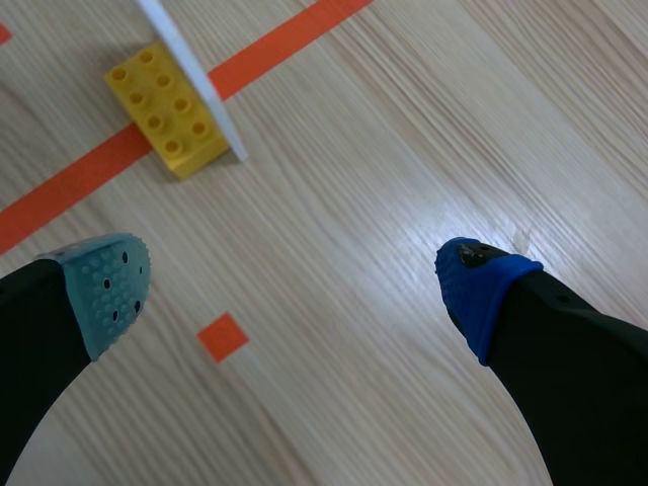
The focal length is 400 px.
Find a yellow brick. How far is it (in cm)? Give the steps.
Pixel: (154, 90)
Endpoints: (131, 58), (205, 164)
Size in pixels = sqrt((205 - 131)^2 + (164 - 58)^2) = 129 px
Physical size ≈ 6.6 cm
Depth = focal length * physical size / size in pixels = 400 * 6.6 / 129 = 20.5 cm
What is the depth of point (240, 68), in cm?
24.0
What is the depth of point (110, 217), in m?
0.216
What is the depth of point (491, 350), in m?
0.100
